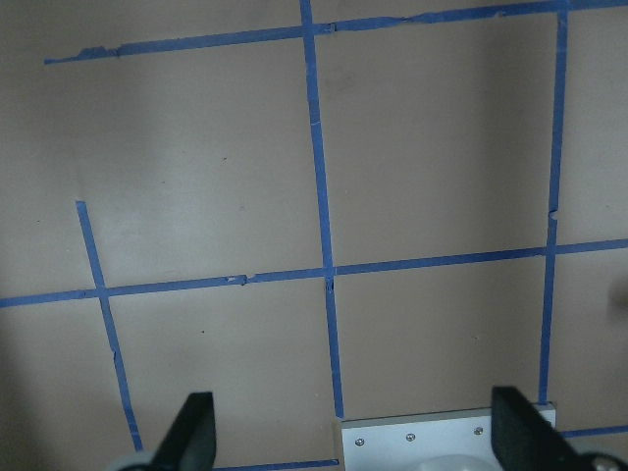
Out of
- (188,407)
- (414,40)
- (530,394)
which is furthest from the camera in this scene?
(530,394)

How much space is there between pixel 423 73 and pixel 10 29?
38.7 centimetres

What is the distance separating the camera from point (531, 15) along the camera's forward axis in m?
0.419

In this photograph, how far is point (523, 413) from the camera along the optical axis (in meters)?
0.125

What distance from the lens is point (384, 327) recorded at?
506mm

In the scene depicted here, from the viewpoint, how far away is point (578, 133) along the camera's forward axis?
450mm

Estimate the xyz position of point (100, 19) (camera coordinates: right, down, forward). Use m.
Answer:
(-0.201, -0.196, 0.415)

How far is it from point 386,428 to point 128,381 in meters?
0.305

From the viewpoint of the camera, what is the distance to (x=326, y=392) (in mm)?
529

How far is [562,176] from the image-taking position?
1.516 ft

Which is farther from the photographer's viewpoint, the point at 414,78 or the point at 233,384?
the point at 233,384

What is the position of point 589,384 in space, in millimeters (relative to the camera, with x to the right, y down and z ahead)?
(317, 179, 532)

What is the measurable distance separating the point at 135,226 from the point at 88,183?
0.201 feet

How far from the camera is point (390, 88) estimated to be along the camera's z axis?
0.436m

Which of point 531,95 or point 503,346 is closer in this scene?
point 531,95

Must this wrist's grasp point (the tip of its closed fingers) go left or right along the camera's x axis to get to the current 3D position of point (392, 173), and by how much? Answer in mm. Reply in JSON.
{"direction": "right", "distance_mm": 63}

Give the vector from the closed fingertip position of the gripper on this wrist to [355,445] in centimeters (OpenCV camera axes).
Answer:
(3.2, 19.5, 38.2)

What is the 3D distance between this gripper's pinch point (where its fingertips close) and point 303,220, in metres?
0.321

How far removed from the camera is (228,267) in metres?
0.484

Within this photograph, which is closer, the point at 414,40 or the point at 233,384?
the point at 414,40

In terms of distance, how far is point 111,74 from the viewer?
16.85 inches

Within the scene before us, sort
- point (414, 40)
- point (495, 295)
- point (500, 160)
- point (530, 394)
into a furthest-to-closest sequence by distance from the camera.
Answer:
point (530, 394), point (495, 295), point (500, 160), point (414, 40)

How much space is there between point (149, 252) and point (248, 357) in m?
0.160

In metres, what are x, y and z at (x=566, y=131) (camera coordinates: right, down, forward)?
(0.245, -0.100, 0.450)

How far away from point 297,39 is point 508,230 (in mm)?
287

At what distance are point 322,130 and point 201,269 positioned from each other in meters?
0.194

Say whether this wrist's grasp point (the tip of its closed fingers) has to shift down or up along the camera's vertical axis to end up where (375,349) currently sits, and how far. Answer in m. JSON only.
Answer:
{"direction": "down", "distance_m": 0.073}
